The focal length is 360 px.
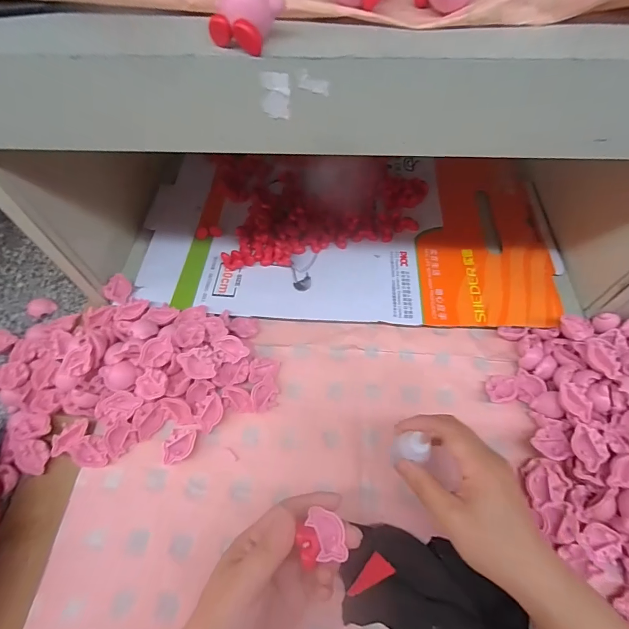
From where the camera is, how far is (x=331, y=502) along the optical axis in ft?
0.856

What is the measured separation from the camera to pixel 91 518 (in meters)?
0.332

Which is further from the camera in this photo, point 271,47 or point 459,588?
point 459,588

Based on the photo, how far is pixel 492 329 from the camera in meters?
0.403

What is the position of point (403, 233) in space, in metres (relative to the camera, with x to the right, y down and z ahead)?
(0.116, -0.107, 0.470)

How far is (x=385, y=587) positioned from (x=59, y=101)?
1.421 ft

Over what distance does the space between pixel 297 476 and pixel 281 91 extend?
1.027 ft

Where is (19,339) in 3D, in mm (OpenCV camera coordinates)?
(-331, 27, 415)

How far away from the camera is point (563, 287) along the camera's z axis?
427mm

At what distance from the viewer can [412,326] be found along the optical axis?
1.334ft

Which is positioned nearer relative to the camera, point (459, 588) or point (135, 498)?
point (459, 588)

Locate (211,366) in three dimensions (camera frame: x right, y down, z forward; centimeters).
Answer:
(-10.0, 5.0, 36.0)

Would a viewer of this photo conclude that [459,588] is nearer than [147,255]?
Yes

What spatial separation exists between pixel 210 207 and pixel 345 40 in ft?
1.075

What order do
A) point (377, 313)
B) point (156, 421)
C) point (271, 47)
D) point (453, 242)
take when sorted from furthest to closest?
point (453, 242) > point (377, 313) > point (156, 421) > point (271, 47)

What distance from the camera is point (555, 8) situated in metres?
0.197

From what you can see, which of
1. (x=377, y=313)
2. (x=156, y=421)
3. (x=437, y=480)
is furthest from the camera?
(x=377, y=313)

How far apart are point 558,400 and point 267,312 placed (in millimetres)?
303

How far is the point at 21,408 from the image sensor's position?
37.1 centimetres

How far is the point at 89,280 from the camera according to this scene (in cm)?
40.1

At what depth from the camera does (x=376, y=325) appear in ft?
1.379

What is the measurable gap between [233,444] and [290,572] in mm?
123

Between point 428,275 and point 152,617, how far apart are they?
1.362ft
